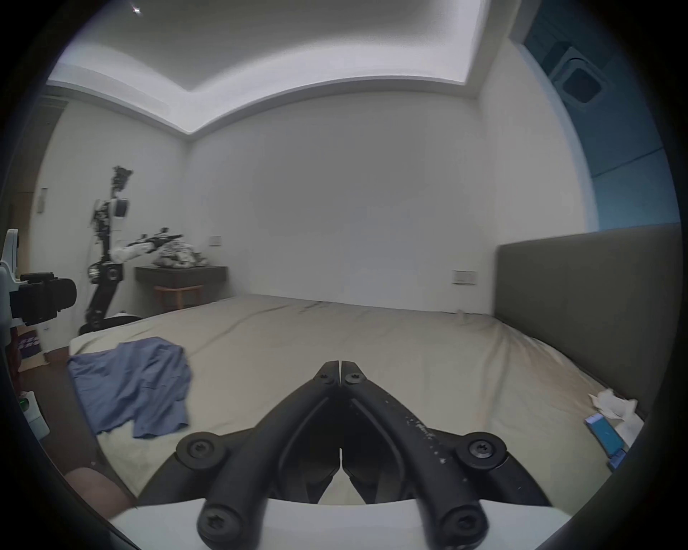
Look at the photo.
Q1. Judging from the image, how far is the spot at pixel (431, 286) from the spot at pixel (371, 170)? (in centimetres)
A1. Around 95.4 cm

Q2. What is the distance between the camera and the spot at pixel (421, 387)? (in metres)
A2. Around 0.488 m

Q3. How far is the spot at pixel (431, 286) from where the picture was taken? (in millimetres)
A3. Around 1348 mm

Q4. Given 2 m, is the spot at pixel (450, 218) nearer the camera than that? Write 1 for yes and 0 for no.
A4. 1

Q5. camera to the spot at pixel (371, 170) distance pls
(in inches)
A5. Around 54.1 in

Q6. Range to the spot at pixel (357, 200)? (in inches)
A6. Around 55.7 in

